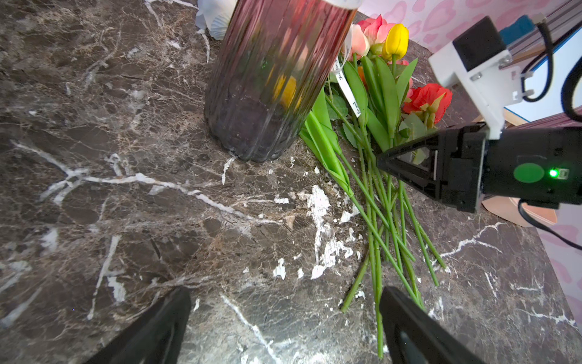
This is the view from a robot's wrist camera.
Report the depth value at the spot at 334,277. Report lengths in cm. Reply in plain English.
In camera coordinates, the spot at 334,277 has a depth of 23.4 cm.
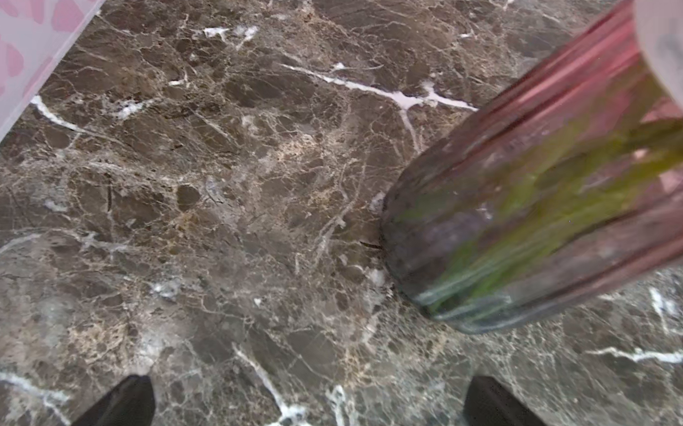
Report the depth value at the spot at 559,341. Report lengths in cm. Reply in plain English.
In camera coordinates, the spot at 559,341 has a depth of 22.7 cm.
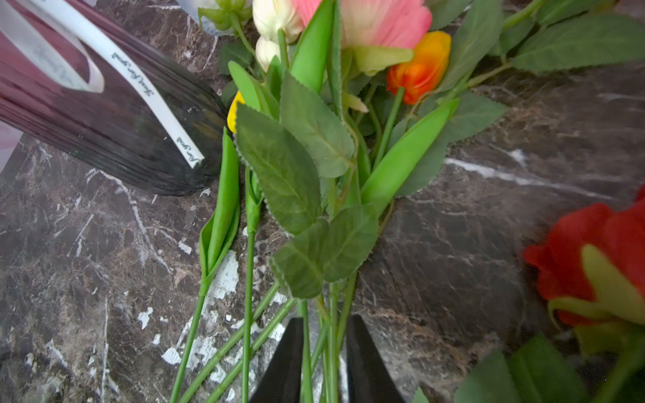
Report the depth value at the spot at 163,307. Report lengths in cm. Reply in plain English.
In camera coordinates, the spot at 163,307 has a depth of 20.6 cm.
